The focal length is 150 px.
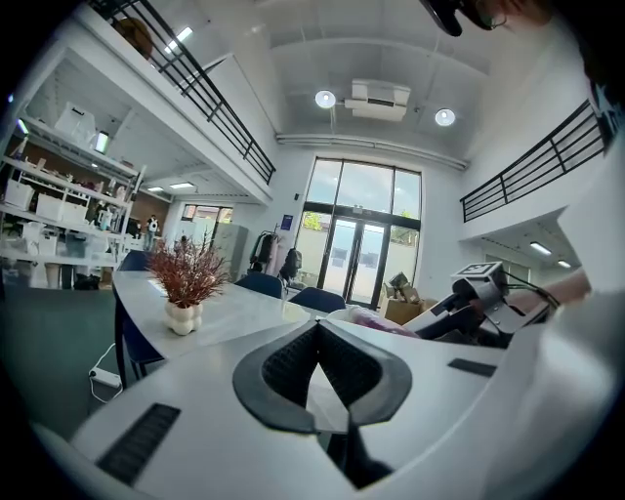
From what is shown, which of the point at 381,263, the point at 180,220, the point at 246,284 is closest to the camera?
the point at 246,284

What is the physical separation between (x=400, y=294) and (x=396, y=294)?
0.313 ft

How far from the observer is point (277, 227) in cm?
425.6

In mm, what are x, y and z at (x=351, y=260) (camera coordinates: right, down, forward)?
(1008, 337, 4112)

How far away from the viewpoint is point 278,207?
435.9 centimetres

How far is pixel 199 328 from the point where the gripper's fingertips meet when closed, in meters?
0.458

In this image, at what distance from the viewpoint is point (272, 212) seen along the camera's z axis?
436.7 cm

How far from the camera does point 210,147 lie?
2048 millimetres

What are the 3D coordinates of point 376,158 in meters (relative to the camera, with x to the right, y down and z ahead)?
(1.925, -2.846, 4.061)

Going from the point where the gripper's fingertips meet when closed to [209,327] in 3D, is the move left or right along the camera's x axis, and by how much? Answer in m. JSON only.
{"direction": "left", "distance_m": 0.335}

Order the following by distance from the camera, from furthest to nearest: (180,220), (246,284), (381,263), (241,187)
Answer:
(180,220) > (381,263) > (241,187) > (246,284)

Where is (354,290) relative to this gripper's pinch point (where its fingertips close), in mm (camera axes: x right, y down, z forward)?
(1104, 1139, 3895)

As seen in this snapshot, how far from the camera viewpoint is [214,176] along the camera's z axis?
3.299 m

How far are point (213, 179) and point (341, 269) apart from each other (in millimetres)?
4491

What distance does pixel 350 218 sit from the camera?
13.855ft

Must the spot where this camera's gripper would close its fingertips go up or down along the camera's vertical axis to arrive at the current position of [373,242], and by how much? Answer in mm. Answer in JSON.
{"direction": "up", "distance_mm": 218}

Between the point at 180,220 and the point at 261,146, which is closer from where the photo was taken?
the point at 261,146

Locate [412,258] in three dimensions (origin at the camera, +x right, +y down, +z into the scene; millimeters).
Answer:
(2799, 287, 3814)

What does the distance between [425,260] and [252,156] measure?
549.9cm

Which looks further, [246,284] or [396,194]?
[396,194]

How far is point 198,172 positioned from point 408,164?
589.9cm

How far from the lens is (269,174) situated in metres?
4.391

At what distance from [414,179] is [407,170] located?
370 mm

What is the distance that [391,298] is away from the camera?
307.6 cm

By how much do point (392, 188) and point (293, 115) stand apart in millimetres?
4159

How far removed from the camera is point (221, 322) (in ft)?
1.371

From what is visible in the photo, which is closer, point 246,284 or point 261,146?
point 246,284
